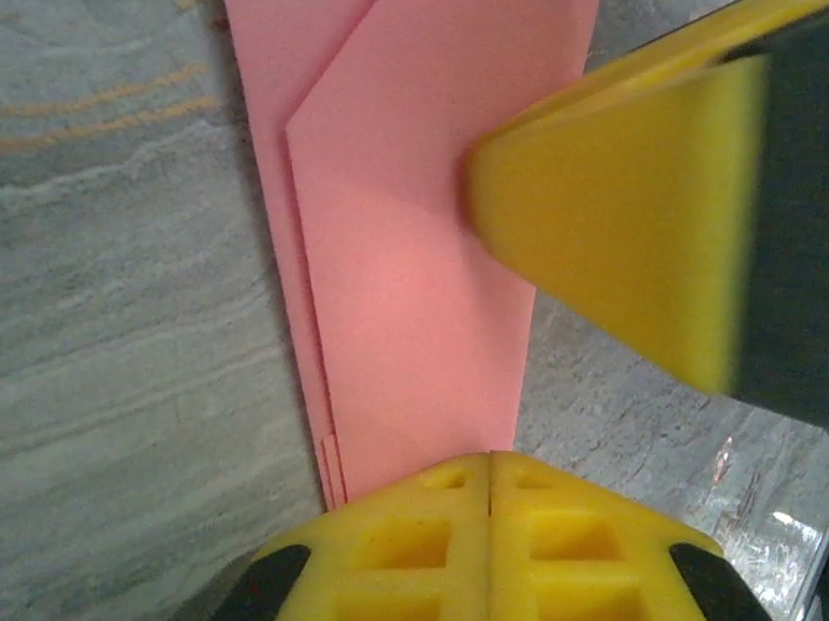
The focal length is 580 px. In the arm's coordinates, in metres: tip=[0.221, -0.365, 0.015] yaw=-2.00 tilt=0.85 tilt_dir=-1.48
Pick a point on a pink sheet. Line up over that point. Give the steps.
Pink sheet: at (480, 27)
Going straight down, the gripper lands at: (467, 478)
Error right in the image ≈ 0.001 m
Error up in the image ≈ 0.073 m
Image right, in the arm's axes = (cos(yaw), sin(yaw)) = (cos(-2.00), sin(-2.00)) = (-0.416, -0.909)
Image up, in the arm's axes = (-sin(yaw), cos(yaw)) = (0.909, -0.416)
Move = error right × image right + error up × image up = 0.001 × (-0.416, -0.909) + 0.073 × (0.909, -0.416) = (0.066, -0.031) m
New position = tip + move = (0.221, -0.365) + (0.066, -0.031) = (0.287, -0.396) m
Length of the move = √(0.066² + (-0.031)²) = 0.073 m
Lined up to begin with (within 0.02 m)? 0.073 ≥ 0.02, so no
